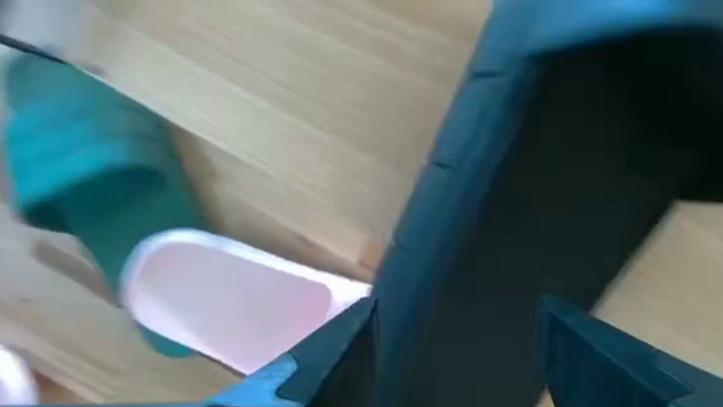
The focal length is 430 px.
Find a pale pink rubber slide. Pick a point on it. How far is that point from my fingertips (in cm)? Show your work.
Where the fingertips would meet: at (463, 314), depth ≈ 10.9 cm
Pale pink rubber slide: at (234, 301), depth ≈ 30.1 cm
Ahead = object depth - fingertip depth = 30.1 - 10.9 = 19.2 cm
Right of the fingertips ≈ -14.2 cm
Down from the fingertips ≈ 2.4 cm
Straight-line distance = sqrt(ahead^2 + right^2 + down^2) = sqrt(19.2^2 + (-14.2)^2 + 2.4^2) = 24.0 cm
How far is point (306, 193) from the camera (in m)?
0.342
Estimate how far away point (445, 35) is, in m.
0.326
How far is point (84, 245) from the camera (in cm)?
32.9
